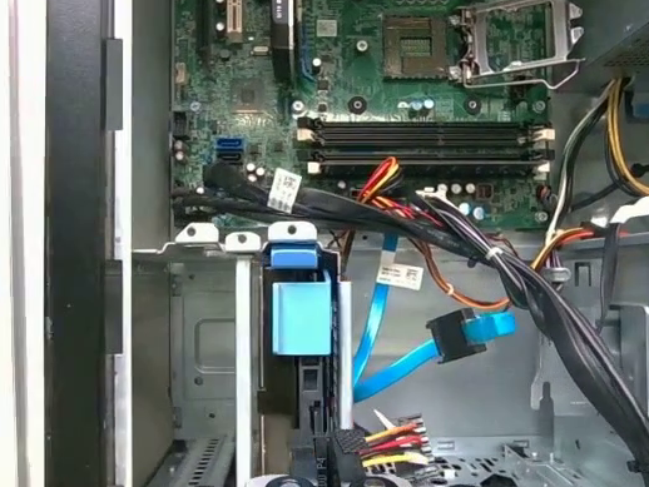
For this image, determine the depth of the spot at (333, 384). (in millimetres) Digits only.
189

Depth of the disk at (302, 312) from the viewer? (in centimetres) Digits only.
17.9

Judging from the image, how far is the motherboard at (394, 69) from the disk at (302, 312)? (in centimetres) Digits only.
21.3

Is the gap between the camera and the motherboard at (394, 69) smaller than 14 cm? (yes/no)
no

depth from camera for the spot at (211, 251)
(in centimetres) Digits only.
20.4

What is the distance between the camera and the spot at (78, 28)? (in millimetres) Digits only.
162

